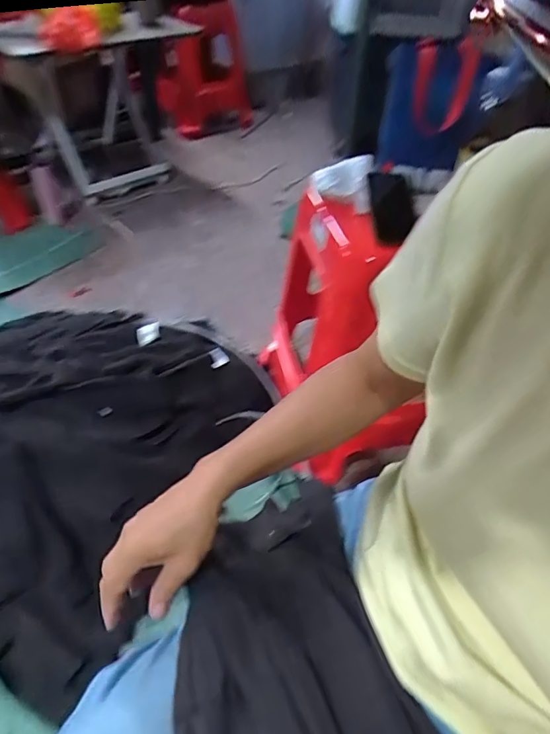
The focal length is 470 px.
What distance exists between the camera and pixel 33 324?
1.051 m

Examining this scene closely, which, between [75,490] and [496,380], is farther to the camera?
[75,490]

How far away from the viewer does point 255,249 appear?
1765 mm

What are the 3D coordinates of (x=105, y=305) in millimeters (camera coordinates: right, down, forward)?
(-512, -185, 1414)

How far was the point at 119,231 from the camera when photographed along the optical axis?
1501 millimetres

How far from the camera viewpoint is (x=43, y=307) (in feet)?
4.227

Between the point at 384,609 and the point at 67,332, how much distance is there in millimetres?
910

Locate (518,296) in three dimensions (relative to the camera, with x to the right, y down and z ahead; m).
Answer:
(0.125, -0.036, 0.241)

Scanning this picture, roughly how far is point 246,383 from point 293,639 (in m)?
0.674

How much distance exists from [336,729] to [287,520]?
0.642ft

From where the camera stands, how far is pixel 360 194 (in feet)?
2.520

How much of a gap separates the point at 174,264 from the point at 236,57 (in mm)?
1365

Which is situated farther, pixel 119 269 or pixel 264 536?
pixel 119 269

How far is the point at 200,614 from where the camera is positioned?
388 millimetres

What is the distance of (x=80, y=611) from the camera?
701mm

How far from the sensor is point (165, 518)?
40.4cm

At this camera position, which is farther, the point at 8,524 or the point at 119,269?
the point at 119,269

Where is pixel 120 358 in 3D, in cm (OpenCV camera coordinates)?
(-31.4, -1.7, 95.4)

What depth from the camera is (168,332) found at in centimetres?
103.8

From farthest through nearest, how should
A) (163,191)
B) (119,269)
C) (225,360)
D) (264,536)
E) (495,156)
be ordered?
(163,191) > (119,269) > (225,360) > (264,536) > (495,156)

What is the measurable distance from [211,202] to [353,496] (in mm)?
1363

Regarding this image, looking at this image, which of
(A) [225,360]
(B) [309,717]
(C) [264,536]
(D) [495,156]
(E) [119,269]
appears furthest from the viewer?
(E) [119,269]

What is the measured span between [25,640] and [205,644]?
1.680 feet
